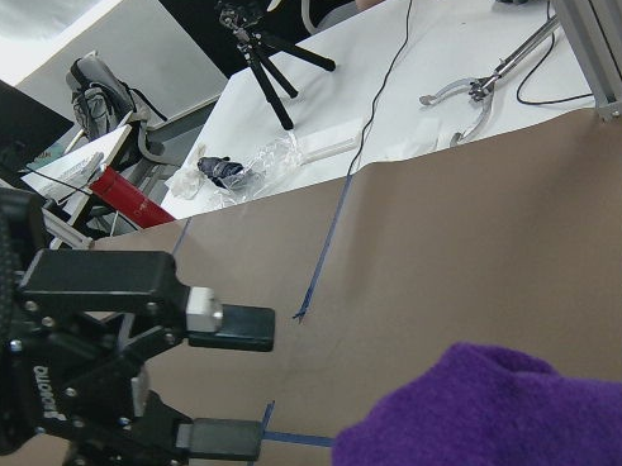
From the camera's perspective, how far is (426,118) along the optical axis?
1.02 m

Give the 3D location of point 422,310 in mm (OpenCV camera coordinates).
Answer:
(122, 86, 635)

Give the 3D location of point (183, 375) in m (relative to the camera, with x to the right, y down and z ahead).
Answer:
(-0.186, 0.208, 0.854)

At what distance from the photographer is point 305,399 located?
0.67 m

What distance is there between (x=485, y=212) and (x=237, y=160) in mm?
841

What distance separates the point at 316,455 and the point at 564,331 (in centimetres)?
28.4

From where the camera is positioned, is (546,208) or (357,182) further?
(357,182)

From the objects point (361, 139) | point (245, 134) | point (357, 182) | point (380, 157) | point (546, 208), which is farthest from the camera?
point (245, 134)

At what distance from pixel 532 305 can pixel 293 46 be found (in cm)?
97.0

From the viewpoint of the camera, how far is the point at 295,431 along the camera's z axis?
0.65m

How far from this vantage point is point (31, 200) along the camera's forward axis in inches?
12.11

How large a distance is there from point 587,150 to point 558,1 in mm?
166

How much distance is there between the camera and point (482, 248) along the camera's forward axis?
632mm

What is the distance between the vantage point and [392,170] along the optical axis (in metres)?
0.82

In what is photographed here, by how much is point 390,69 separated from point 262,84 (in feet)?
0.95

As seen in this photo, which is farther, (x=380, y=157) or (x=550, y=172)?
(x=380, y=157)

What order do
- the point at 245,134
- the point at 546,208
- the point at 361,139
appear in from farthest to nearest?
the point at 245,134 > the point at 361,139 > the point at 546,208

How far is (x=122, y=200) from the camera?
1.29 metres

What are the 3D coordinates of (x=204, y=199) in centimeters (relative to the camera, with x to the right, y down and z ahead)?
(-25.0, -7.9, 139.8)

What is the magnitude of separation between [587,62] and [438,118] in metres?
0.43

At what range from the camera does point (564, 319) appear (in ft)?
1.71

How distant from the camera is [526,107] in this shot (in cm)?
87.8
